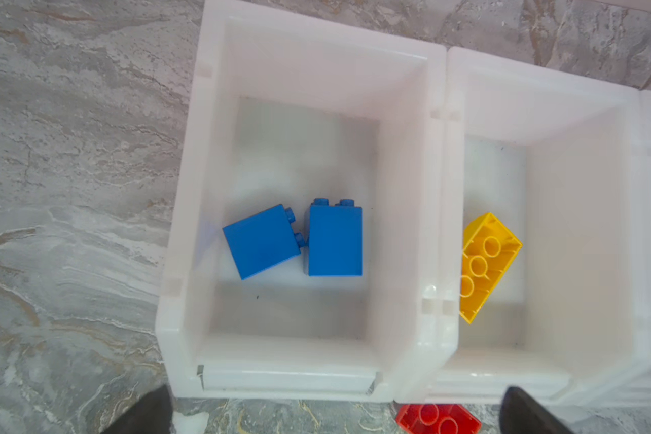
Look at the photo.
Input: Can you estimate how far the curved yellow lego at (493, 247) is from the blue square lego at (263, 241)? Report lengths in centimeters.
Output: 15.3 cm
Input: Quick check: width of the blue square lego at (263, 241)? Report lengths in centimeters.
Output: 3.8 cm
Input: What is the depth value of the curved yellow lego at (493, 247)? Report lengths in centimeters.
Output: 23.2 cm
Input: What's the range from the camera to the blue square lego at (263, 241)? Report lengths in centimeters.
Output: 20.7 cm
